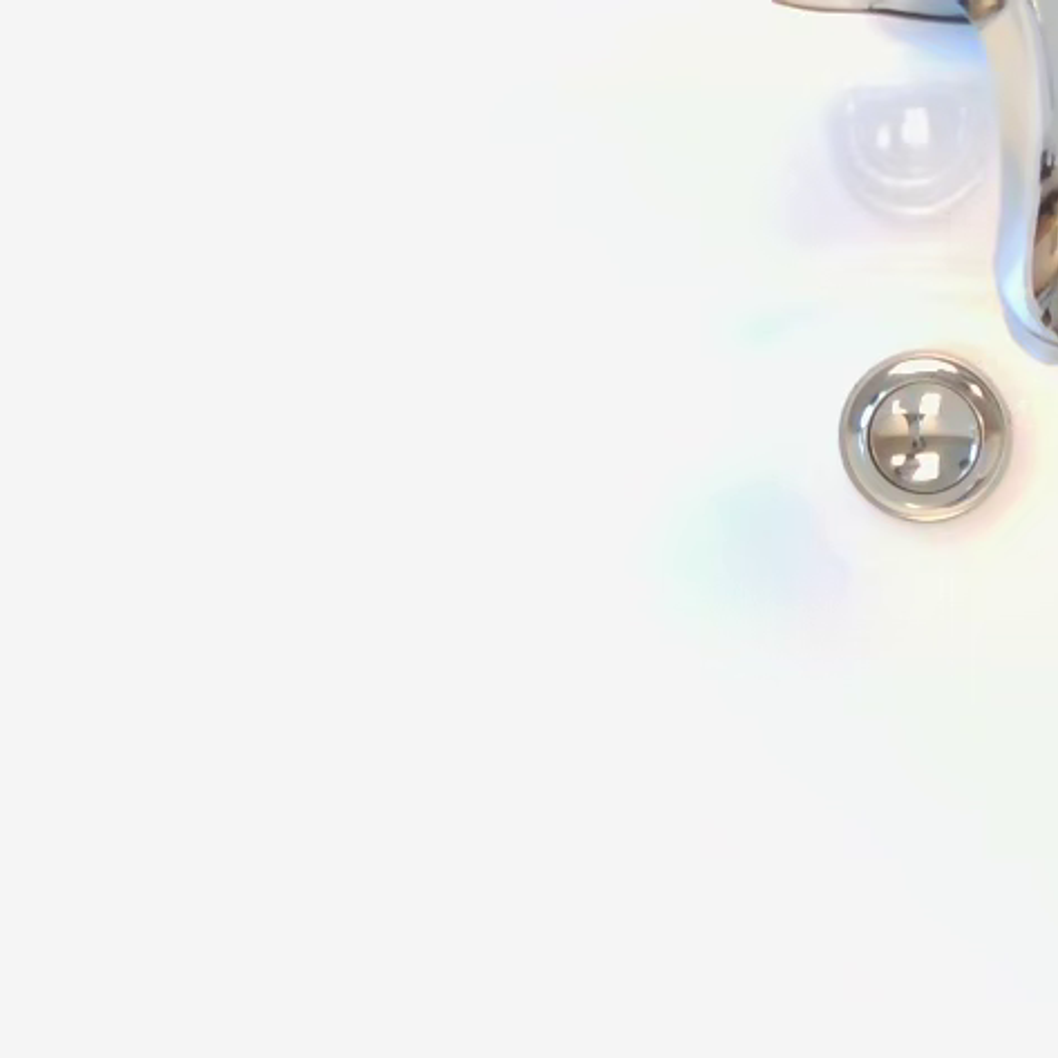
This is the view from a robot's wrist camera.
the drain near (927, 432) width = 6.0 cm
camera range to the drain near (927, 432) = 47.4 cm
